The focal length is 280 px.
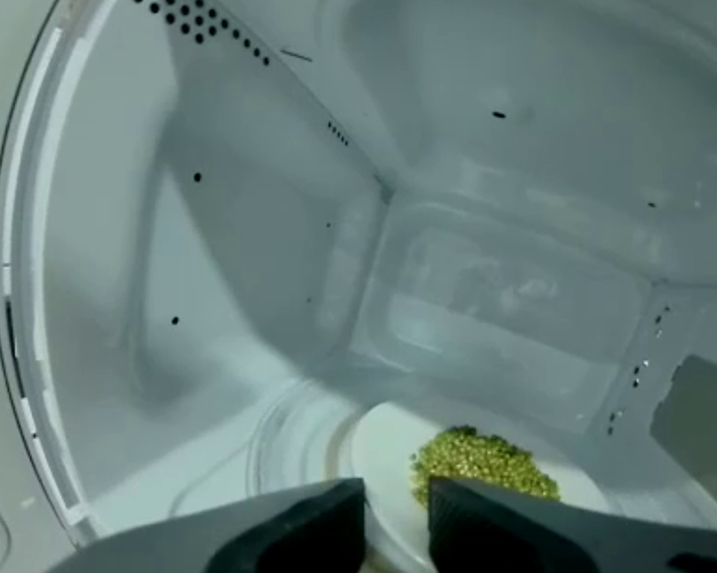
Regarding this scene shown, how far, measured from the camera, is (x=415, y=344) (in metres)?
0.238

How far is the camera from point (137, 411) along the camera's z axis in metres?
0.090

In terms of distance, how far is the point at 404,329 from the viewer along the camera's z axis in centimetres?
24.2

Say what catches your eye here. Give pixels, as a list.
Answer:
- glass turntable (288, 437)
- white plate (385, 445)

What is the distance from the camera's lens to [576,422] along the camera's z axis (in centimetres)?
19.5

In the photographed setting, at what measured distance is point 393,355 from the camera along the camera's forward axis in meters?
0.240
